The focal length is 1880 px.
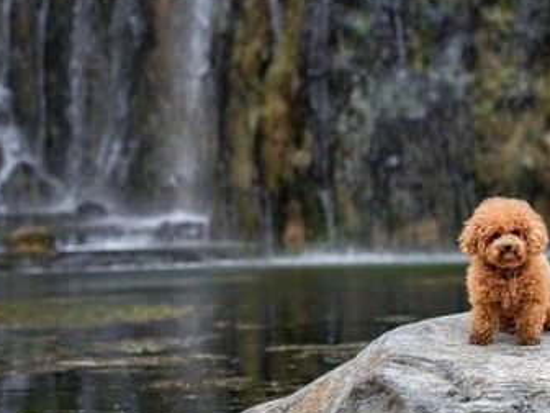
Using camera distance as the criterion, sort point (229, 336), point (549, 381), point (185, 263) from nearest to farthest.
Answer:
point (549, 381)
point (229, 336)
point (185, 263)

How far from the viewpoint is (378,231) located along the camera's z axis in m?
34.4

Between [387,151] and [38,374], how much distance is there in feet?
68.8

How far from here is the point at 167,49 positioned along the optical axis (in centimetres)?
4253

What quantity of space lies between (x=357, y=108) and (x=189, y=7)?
326 inches

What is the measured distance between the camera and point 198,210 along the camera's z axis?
41240mm

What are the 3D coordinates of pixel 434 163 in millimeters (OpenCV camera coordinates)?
(2905, -792, 34448)

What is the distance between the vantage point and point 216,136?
39054 millimetres

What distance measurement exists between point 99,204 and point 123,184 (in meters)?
1.10

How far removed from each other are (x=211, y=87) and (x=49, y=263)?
9.57 m

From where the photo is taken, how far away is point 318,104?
117 feet

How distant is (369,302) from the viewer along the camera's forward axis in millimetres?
20645

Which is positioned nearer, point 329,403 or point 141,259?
point 329,403

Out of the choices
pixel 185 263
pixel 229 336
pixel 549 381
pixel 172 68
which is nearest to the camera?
pixel 549 381

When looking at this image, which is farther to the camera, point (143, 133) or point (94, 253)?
point (143, 133)

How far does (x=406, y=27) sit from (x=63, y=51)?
40.1 feet

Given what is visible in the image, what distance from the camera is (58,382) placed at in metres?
13.6

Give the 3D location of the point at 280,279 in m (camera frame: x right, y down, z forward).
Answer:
(0.08, 1.02, 26.53)

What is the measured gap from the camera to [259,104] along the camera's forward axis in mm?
36950

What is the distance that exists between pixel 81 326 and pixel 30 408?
6.85 m

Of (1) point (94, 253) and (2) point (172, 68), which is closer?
(1) point (94, 253)

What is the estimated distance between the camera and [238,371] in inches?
544

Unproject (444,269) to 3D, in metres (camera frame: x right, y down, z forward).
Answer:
(2.41, 0.90, 27.04)
